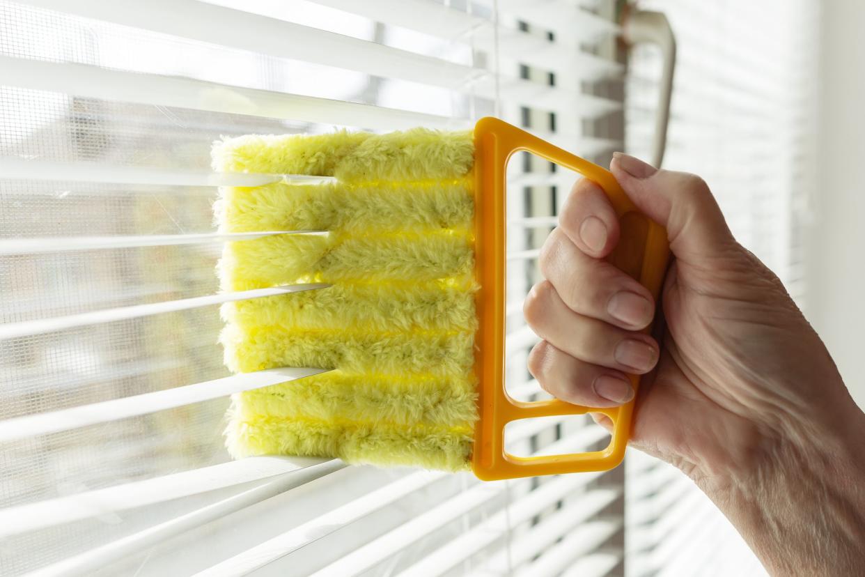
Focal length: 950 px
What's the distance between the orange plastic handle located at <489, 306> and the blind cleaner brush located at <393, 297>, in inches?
around 1.7in
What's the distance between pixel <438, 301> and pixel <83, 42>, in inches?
around 7.0in
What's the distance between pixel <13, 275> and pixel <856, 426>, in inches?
around 16.2in
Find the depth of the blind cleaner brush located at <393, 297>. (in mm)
around 419mm
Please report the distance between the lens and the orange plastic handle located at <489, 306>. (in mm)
around 420mm
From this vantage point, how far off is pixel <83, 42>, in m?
around 0.376m
